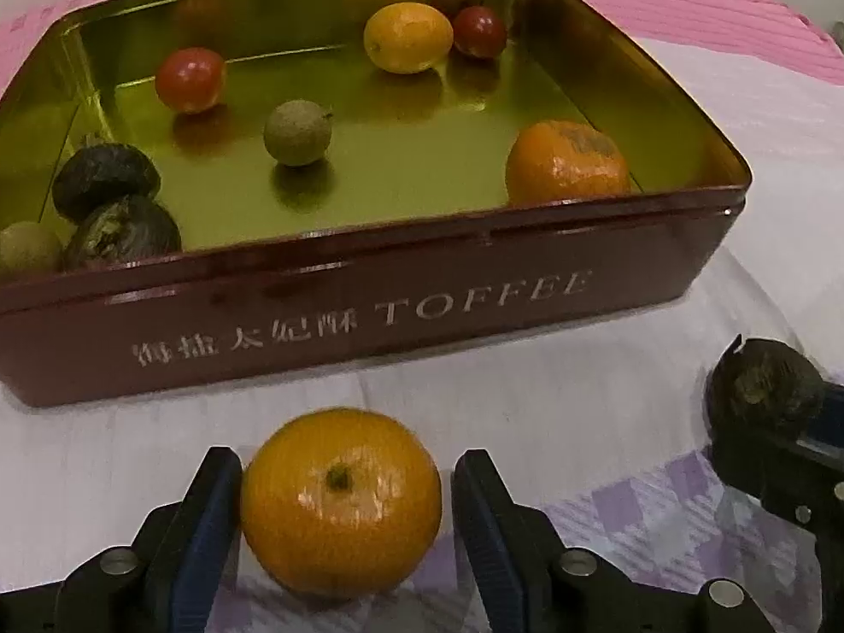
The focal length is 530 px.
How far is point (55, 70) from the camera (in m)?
0.186
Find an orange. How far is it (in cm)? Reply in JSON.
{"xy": [343, 502], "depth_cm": 9.3}
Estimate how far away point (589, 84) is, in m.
0.196
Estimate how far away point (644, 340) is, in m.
0.146
